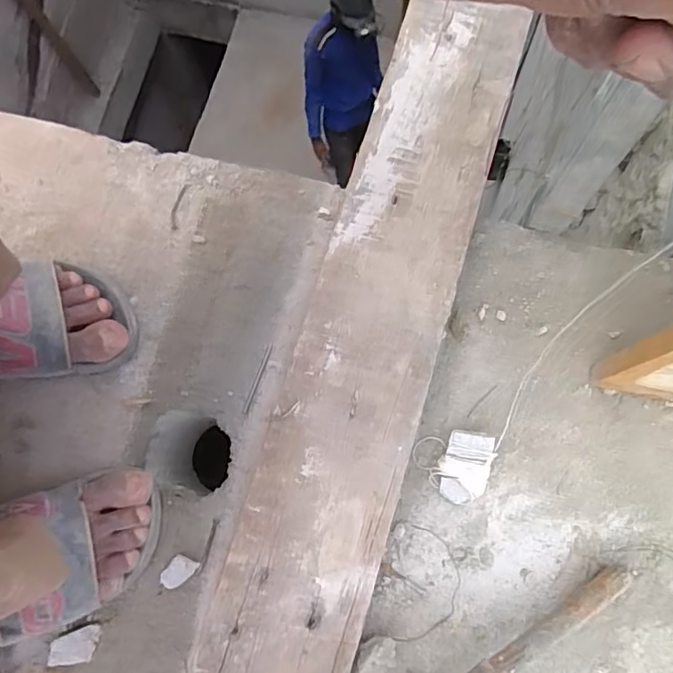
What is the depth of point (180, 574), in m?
0.48
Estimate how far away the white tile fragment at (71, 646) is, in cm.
47.0
